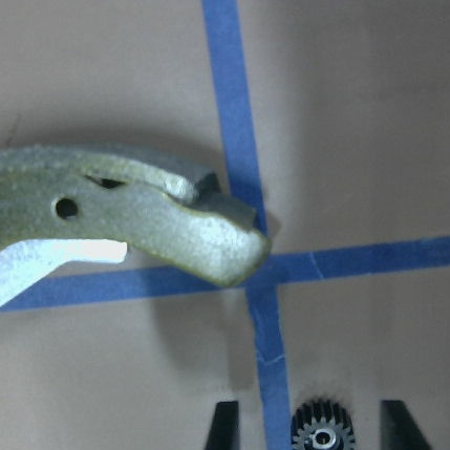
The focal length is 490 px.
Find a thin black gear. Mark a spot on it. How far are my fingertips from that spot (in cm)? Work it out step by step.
Where the fingertips would meet: at (309, 428), depth ~ 16.0 cm
Thin black gear: at (323, 435), depth ~ 16.9 cm
Ahead = object depth - fingertip depth = 16.9 - 16.0 = 0.9 cm
Right of the fingertips ~ 0.6 cm
Down from the fingertips ~ 0.6 cm
Straight-line distance = sqrt(ahead**2 + right**2 + down**2) = sqrt(0.9**2 + 0.6**2 + 0.6**2) = 1.2 cm
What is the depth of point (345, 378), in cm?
16.9
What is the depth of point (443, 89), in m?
0.144
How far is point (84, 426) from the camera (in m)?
0.176
